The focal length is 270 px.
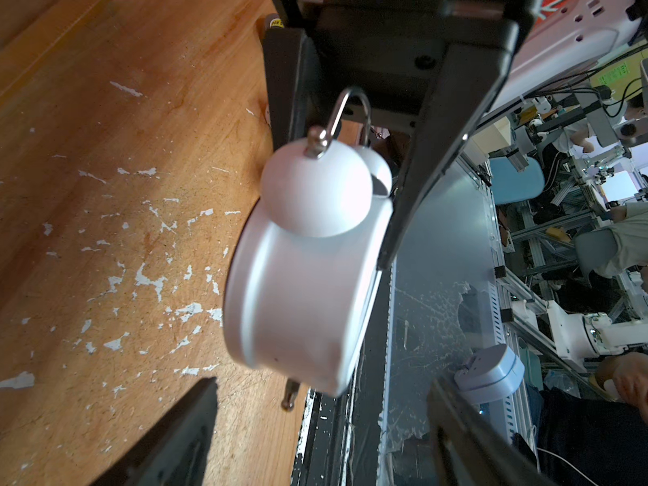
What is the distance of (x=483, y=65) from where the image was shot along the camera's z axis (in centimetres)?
9.2

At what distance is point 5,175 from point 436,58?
303 mm

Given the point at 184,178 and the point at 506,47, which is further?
the point at 184,178

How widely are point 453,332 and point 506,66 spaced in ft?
1.652

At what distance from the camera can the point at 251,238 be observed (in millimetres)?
96

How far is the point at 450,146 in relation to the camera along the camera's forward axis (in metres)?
0.101

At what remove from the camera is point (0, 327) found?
18.0 cm

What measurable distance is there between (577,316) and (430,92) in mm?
986

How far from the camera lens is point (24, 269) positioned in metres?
0.194

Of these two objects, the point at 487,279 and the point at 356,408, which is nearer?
the point at 356,408

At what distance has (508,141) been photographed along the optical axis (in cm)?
82.1

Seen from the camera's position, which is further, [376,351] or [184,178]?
[376,351]

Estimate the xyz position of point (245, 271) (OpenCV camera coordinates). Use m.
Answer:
(-0.027, 0.009, 0.093)

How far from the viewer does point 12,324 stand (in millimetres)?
184

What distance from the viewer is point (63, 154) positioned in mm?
227

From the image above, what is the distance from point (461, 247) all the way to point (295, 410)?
1.689 ft

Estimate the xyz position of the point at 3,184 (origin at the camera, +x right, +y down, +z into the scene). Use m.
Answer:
(-0.242, -0.042, 0.200)
